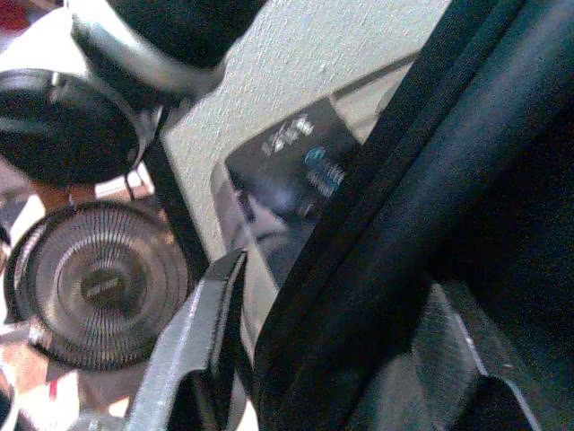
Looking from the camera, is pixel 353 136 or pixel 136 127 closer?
pixel 136 127

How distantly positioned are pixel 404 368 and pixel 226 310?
0.155ft

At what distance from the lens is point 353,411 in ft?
0.33

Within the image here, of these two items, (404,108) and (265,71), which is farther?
(265,71)

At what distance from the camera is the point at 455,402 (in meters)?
0.07

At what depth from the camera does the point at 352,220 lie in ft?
0.29

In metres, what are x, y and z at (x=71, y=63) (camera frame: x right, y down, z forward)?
(-0.090, -0.061, 0.148)

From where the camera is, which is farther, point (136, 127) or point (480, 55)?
point (136, 127)

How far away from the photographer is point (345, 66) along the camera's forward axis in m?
0.52

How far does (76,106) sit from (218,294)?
11.7cm

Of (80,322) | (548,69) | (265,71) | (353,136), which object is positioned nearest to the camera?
(548,69)

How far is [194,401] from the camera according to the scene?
6.8 centimetres

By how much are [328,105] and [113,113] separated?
184mm

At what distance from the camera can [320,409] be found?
10.1 cm

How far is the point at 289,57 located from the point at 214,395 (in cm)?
47.3

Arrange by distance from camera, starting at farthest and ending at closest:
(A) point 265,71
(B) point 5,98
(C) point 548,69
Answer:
1. (A) point 265,71
2. (B) point 5,98
3. (C) point 548,69

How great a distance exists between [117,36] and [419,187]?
0.441 feet

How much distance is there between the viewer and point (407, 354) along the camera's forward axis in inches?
3.57

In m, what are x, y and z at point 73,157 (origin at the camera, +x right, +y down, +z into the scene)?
(-0.097, -0.025, 0.163)

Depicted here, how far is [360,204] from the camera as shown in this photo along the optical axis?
86mm

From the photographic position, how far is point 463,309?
0.07m

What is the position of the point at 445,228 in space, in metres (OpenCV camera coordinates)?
(0.033, 0.003, 0.077)

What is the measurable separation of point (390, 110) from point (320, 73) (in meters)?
0.45
